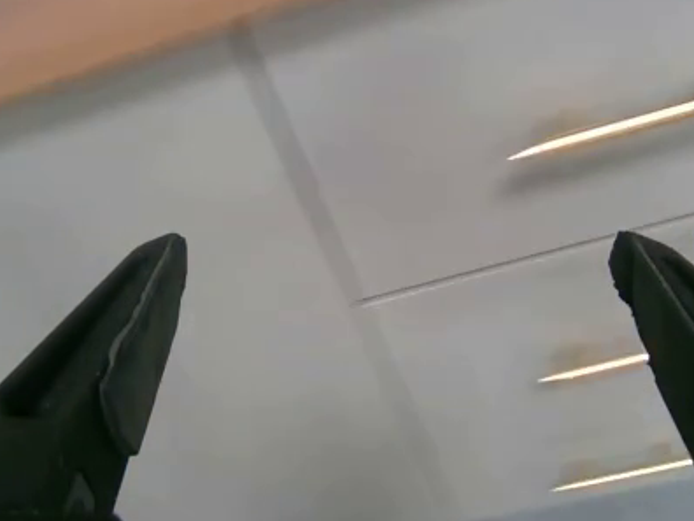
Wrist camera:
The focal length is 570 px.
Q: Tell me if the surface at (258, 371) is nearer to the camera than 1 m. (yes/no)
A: yes
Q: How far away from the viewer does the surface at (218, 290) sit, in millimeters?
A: 409
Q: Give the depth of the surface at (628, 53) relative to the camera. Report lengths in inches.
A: 12.1
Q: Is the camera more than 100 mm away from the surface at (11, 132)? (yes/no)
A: yes
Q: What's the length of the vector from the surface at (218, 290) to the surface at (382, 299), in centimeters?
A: 12.1
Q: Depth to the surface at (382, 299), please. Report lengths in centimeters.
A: 43.1
